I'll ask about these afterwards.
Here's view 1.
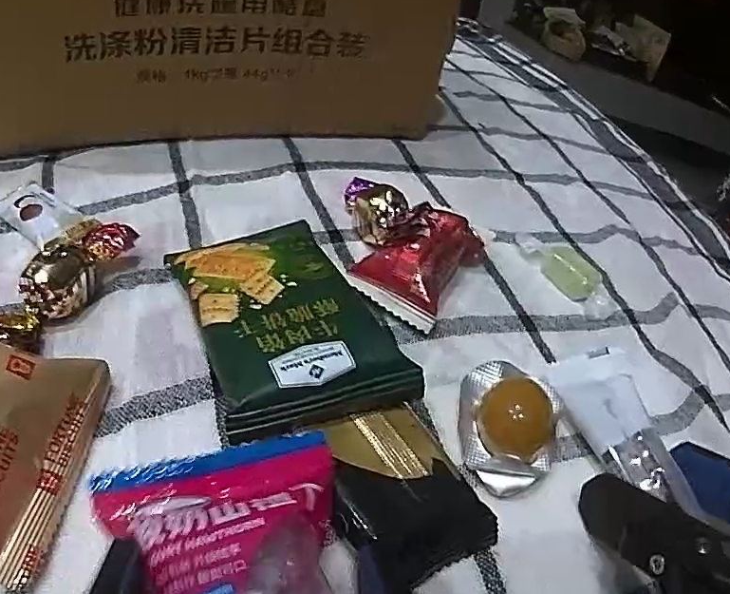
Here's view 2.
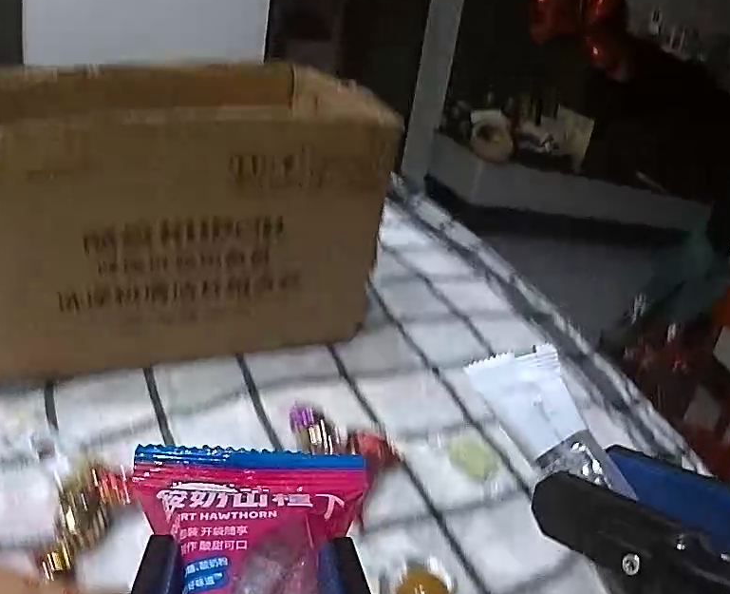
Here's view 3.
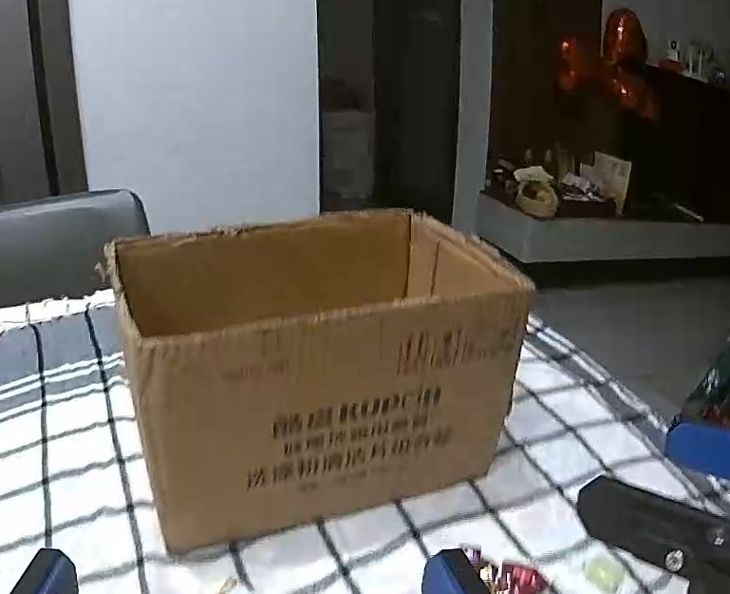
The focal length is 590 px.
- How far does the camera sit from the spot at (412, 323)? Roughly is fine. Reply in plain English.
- The spot at (412, 323) is at a depth of 31 centimetres.
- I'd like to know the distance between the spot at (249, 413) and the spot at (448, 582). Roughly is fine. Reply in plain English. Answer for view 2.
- As the crow flies, the spot at (249, 413) to the spot at (448, 582) is 14 centimetres.
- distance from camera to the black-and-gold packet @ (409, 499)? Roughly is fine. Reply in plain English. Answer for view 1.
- The scene depth at the black-and-gold packet @ (409, 499) is 14 centimetres.
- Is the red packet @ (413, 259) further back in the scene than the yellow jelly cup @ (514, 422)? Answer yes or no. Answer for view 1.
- yes
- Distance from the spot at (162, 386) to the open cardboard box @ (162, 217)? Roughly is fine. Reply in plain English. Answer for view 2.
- A string stretched from the open cardboard box @ (162, 217) to the spot at (162, 386) would measure 10 centimetres.
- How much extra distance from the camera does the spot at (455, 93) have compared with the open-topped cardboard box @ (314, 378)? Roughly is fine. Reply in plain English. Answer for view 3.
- From the viewpoint, the spot at (455, 93) is farther than the open-topped cardboard box @ (314, 378) by approximately 253 centimetres.
